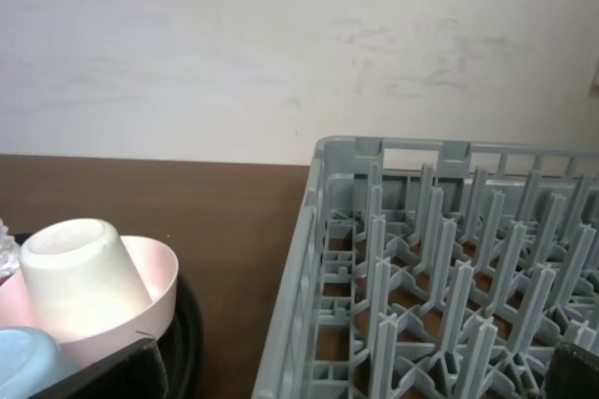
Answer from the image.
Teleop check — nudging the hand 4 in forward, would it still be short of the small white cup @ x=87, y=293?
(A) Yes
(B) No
A
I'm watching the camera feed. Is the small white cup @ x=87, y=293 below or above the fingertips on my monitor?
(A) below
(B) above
B
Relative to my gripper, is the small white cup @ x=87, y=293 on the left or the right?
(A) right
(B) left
B
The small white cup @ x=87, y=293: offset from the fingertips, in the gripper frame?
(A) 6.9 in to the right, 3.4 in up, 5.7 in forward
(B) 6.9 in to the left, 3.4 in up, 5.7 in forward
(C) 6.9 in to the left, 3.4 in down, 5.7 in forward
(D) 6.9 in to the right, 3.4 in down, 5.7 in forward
C
